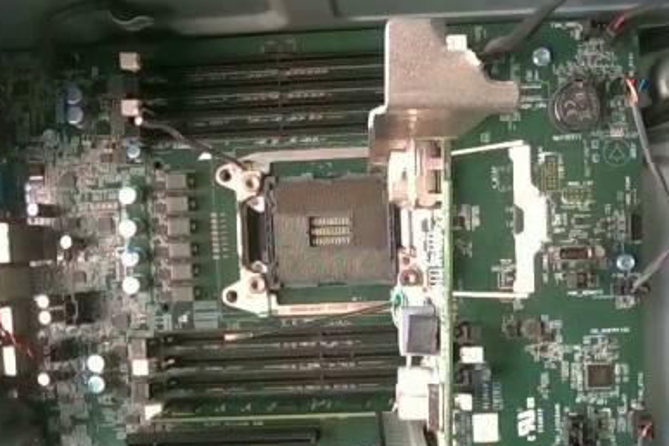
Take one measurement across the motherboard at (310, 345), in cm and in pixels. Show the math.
Actual span ≈ 28.8 cm
Edges: (19, 356), (639, 333)
Span in pixels = sqrt((639 - 19)^2 + (356 - 333)^2) = 620 px
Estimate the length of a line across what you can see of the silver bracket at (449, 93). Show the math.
Actual span ≈ 2.4 cm
Edges: (386, 93), (517, 93)
Span in pixels = 517 - 386 = 131 px
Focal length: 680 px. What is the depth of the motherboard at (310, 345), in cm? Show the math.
Depth = focal length * actual span / span in pixels = 680 * 28.8 / 620 = 31.6 cm
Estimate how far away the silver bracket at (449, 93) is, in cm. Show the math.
Depth = focal length * actual span / span in pixels = 680 * 2.4 / 131 = 12.5 cm
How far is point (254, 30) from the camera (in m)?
0.310
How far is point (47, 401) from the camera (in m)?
0.325
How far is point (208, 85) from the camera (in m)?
0.310
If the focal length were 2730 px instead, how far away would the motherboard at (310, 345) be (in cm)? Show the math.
Depth = focal length * actual span / span in pixels = 2730 * 28.8 / 620 = 126.8 cm
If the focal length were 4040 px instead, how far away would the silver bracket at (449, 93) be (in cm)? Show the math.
Depth = focal length * actual span / span in pixels = 4040 * 2.4 / 131 = 74.0 cm
